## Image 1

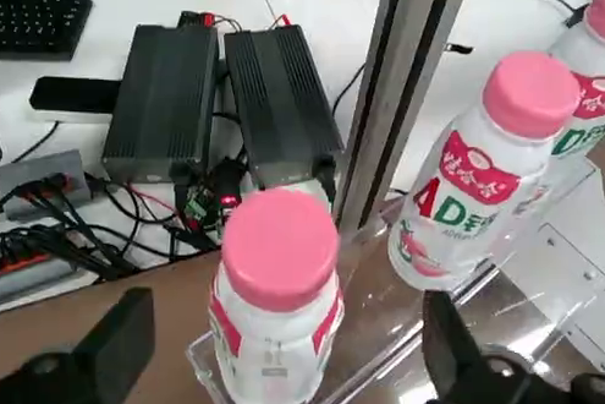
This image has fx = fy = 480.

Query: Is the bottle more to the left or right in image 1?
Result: right
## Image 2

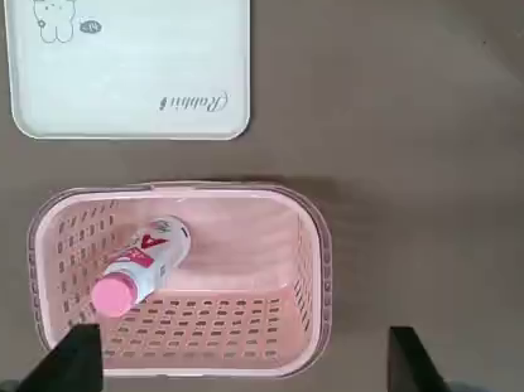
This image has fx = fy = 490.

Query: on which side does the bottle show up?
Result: left
